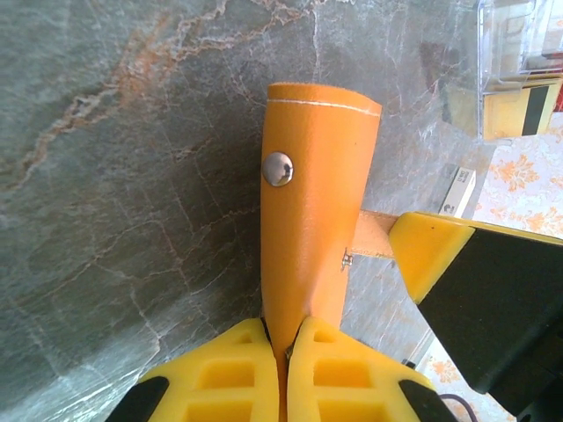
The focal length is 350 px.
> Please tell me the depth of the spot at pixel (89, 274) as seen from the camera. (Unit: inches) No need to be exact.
3in.
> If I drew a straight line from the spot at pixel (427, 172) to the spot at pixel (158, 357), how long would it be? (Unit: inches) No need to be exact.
9in.
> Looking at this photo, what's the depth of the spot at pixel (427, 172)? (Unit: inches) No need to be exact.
10in.
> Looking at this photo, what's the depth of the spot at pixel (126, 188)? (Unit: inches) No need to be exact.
3in.
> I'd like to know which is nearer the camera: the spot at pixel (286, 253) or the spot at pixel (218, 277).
The spot at pixel (286, 253).
